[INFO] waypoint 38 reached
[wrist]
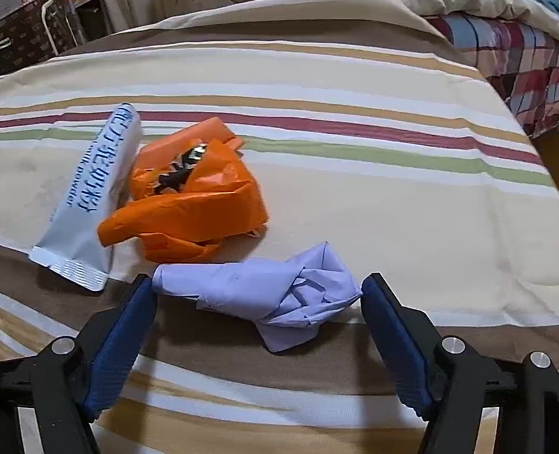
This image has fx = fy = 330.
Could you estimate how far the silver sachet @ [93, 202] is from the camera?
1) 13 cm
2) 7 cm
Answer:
1
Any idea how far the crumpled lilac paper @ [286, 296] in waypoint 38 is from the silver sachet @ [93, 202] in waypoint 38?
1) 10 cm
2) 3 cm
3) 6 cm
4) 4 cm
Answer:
1
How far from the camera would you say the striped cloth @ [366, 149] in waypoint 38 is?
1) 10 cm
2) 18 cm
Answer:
2
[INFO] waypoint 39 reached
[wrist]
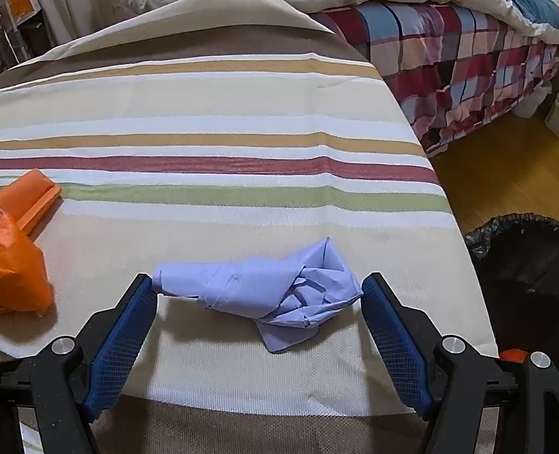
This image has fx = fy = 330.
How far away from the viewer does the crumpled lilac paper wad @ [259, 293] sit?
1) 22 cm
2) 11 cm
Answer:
2
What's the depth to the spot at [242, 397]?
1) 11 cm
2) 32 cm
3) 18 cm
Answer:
1
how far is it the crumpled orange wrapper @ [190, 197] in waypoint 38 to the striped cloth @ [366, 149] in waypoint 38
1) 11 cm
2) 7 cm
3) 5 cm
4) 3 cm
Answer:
1
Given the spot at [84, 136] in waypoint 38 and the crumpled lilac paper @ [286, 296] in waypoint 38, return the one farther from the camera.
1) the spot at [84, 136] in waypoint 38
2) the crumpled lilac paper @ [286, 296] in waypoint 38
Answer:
1
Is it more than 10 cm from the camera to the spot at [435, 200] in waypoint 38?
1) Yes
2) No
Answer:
1
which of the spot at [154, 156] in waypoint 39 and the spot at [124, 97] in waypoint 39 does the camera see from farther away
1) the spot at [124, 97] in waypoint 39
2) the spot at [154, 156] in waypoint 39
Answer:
1
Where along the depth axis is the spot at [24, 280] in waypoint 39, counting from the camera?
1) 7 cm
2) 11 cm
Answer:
2
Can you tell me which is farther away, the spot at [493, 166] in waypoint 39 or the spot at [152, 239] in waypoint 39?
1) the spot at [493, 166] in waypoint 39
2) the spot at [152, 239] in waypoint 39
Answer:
1
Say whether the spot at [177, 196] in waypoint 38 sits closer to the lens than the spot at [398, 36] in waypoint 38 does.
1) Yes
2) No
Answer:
1
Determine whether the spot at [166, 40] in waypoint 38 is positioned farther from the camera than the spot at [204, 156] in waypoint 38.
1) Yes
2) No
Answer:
1
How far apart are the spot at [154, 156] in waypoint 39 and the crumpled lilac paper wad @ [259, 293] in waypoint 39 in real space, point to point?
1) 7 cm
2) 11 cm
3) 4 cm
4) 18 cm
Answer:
2
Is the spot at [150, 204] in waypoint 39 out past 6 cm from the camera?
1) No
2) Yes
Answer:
2
